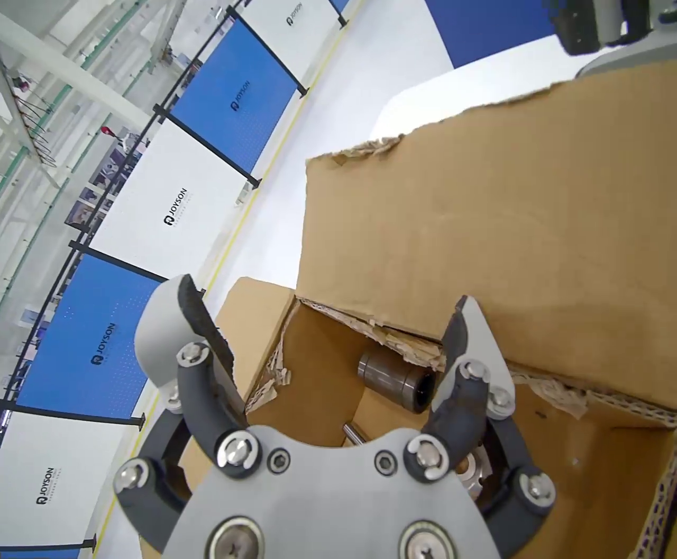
How far is point column 283, row 86 from me, looking through this camera?
(A) 2.94 m
(B) 24.12 m
(C) 11.95 m
(D) 5.92 m
-> A
Please tell me the depth of point column 72, row 63 as seen from the camera.
(A) 1.32 m
(B) 2.61 m
(C) 1.86 m
(D) 0.94 m
-> C
In terms of distance to the camera, which is greater: point column 93, row 133 or point column 254, row 167?
(A) point column 93, row 133
(B) point column 254, row 167
-> A
What distance separates point column 250, row 207 from the camera?
(A) 1.77 m
(B) 1.13 m
(C) 2.76 m
-> C
